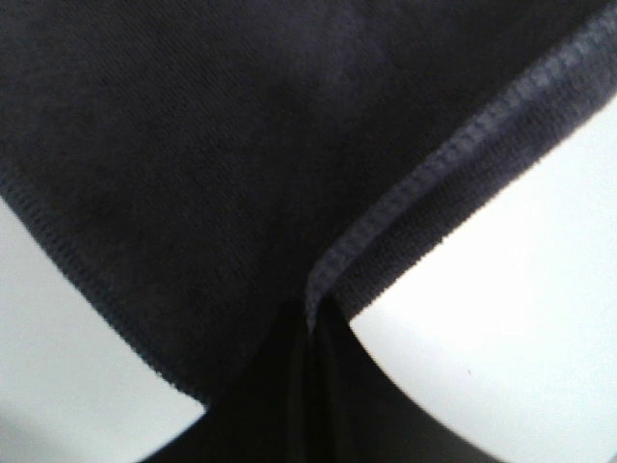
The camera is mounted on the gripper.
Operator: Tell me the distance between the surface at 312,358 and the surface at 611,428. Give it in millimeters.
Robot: approximately 247 mm
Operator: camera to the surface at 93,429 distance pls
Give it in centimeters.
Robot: approximately 20.9 cm
